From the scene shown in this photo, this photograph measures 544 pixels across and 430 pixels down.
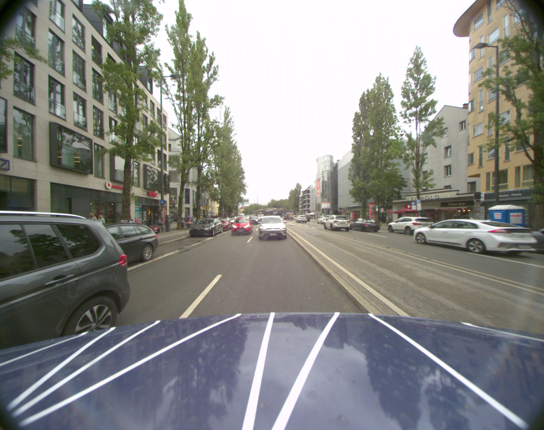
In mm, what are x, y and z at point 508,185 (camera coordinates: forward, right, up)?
(18702, 23080, 3070)

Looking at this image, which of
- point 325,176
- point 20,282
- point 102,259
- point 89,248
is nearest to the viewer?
point 20,282

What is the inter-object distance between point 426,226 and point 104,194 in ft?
96.5

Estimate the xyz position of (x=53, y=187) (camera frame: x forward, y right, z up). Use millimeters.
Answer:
(14107, -16200, 2191)

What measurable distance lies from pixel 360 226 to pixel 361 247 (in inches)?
459

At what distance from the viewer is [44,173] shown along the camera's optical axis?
13.3m

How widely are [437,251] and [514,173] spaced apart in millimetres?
18883

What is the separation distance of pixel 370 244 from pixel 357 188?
93.0 ft

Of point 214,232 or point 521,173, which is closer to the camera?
point 214,232

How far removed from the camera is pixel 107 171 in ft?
62.4

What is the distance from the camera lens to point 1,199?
1093 centimetres

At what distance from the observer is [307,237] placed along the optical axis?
13266 millimetres

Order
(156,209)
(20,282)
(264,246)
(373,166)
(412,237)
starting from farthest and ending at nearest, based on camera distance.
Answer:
(373,166) → (156,209) → (412,237) → (264,246) → (20,282)

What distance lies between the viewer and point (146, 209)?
82.6 feet

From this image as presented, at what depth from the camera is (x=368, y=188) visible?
3077 cm

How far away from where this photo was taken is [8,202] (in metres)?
11.1

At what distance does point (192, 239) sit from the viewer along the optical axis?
14.1m

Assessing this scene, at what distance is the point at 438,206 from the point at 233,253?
36.1 metres

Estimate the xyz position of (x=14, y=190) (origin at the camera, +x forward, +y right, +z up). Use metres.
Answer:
(12.49, -16.91, 1.77)

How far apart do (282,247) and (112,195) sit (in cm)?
2039

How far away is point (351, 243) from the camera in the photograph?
10.5 meters

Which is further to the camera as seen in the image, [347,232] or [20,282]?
[347,232]

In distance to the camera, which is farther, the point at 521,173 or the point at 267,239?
the point at 521,173
